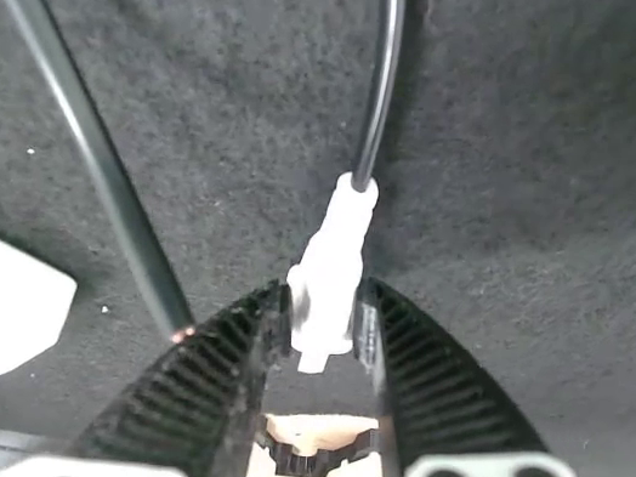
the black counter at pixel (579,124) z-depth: 4.0 in
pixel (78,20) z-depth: 3.7 in
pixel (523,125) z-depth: 4.0 in
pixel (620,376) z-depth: 6.3 in
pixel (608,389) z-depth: 6.4 in
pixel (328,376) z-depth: 6.7 in
